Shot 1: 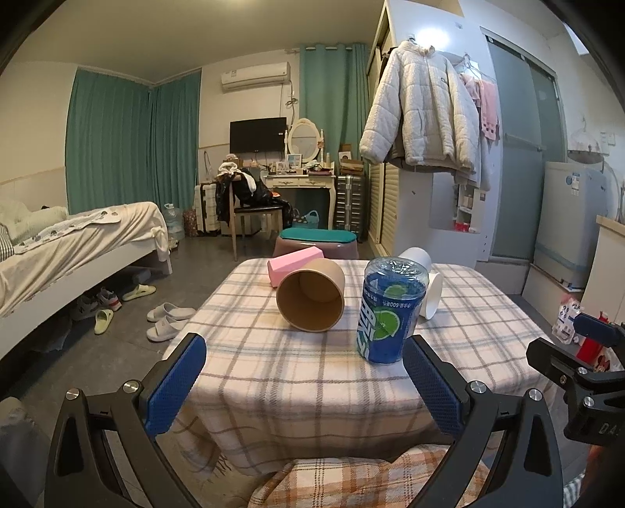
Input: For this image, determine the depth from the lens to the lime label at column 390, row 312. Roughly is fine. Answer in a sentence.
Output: The z-distance from the camera to the lime label at column 390, row 312 is 23 cm.
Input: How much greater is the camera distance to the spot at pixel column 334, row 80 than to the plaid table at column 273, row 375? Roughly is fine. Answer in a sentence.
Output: The spot at pixel column 334, row 80 sits deeper in the scene than the plaid table at column 273, row 375, by 199 cm.
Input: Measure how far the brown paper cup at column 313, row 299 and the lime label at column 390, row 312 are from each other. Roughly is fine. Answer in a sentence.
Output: The Euclidean distance from the brown paper cup at column 313, row 299 to the lime label at column 390, row 312 measures 16 cm.
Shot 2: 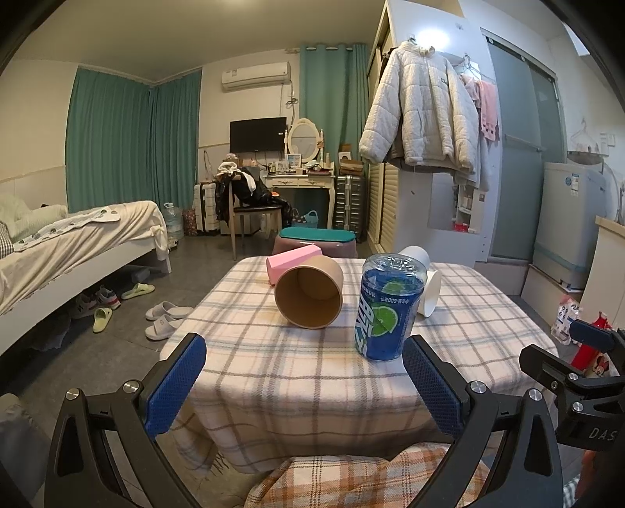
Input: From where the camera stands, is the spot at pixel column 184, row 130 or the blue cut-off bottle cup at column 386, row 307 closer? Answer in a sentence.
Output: Comparing the spot at pixel column 184, row 130 and the blue cut-off bottle cup at column 386, row 307, the smaller distance from the camera belongs to the blue cut-off bottle cup at column 386, row 307.
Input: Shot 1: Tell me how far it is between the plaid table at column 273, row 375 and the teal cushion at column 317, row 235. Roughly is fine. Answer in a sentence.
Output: Between the plaid table at column 273, row 375 and the teal cushion at column 317, row 235, the distance is 77 cm.
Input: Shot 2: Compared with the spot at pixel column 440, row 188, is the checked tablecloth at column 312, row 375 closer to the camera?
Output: yep
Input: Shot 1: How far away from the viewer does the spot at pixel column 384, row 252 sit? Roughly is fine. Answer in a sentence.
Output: The range from the camera to the spot at pixel column 384, row 252 is 190 cm.
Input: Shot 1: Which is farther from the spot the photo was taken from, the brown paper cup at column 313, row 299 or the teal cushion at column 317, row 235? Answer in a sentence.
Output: When the brown paper cup at column 313, row 299 and the teal cushion at column 317, row 235 are compared by camera distance, the farther is the teal cushion.
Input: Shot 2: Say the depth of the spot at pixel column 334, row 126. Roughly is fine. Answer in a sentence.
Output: The spot at pixel column 334, row 126 lies at roughly 246 cm from the camera.
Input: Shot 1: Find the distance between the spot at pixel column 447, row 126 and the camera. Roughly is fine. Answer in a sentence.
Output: The depth at the spot at pixel column 447, row 126 is 88 cm.
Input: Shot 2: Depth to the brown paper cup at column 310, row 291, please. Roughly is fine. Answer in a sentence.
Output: The range from the camera to the brown paper cup at column 310, row 291 is 37 cm.
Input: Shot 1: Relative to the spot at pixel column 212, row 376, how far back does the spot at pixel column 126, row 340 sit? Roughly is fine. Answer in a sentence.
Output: The difference in camera distance, the spot at pixel column 126, row 340 minus the spot at pixel column 212, row 376, is 72 cm.
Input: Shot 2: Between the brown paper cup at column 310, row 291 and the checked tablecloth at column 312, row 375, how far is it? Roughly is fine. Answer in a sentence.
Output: The direct distance between the checked tablecloth at column 312, row 375 and the brown paper cup at column 310, row 291 works out to 16 cm.
